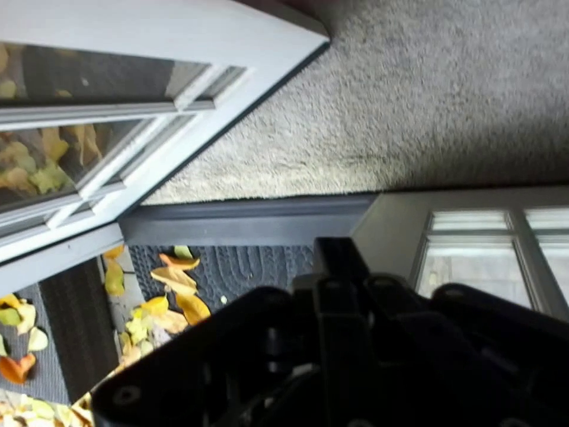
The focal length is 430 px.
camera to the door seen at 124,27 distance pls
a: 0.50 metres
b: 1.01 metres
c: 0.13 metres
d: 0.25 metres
a
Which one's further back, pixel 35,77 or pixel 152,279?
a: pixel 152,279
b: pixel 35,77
a
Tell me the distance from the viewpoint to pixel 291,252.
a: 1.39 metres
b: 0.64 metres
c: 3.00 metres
a
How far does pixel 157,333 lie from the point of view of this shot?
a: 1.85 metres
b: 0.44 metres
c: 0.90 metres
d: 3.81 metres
a
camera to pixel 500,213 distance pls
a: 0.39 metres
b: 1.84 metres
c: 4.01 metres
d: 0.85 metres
d
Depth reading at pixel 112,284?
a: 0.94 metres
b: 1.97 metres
b
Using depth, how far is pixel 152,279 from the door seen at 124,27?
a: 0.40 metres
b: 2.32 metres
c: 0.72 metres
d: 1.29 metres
d
